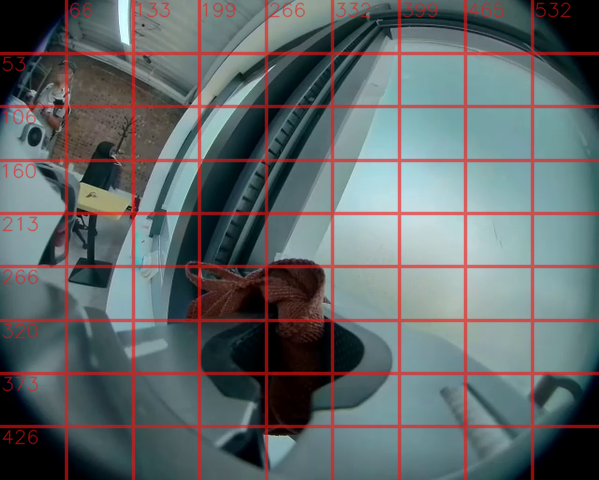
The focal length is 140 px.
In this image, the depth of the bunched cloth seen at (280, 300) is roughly 3.1 in.
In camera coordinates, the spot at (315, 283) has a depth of 3.1 in.
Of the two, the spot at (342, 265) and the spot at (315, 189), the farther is the spot at (315, 189).
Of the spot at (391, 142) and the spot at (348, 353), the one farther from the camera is the spot at (391, 142).
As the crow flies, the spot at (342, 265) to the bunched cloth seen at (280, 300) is 3.7 in.
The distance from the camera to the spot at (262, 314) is 3.2 in.
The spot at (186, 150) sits 46.9 in from the camera.
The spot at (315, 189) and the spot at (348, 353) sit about 7.2 in from each other.
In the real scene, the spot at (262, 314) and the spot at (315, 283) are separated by 1.6 in, point to point.
